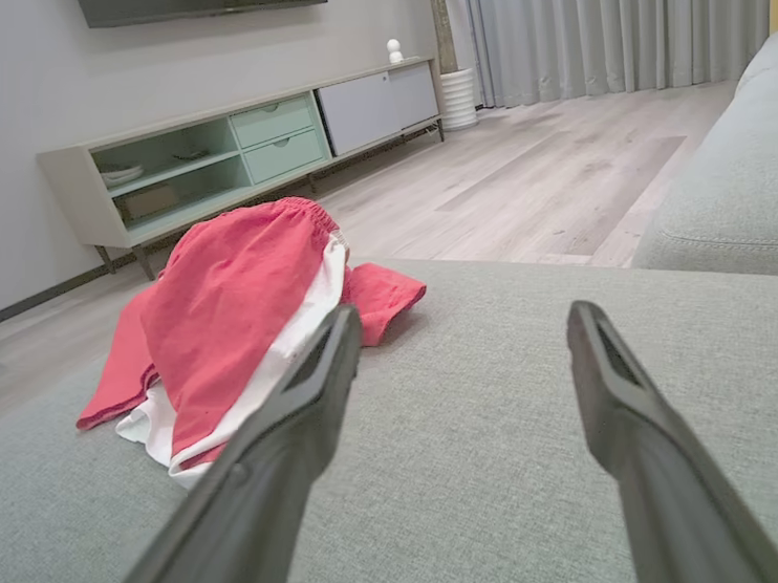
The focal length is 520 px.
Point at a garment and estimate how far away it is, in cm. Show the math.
Location: (237, 320)
Edges: (149, 455), (336, 224)
Size in the image = √((336 - 149)² + (455 - 224)²) = 297 px
Physical size ≈ 20.5 cm
Distance = focal length × physical size / size in the image = 520 × 20.5 / 297 = 35.9 cm
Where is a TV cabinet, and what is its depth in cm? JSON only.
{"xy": [245, 158], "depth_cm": 208.2}
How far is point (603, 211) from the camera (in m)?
1.572
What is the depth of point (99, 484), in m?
0.299
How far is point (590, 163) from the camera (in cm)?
208.0
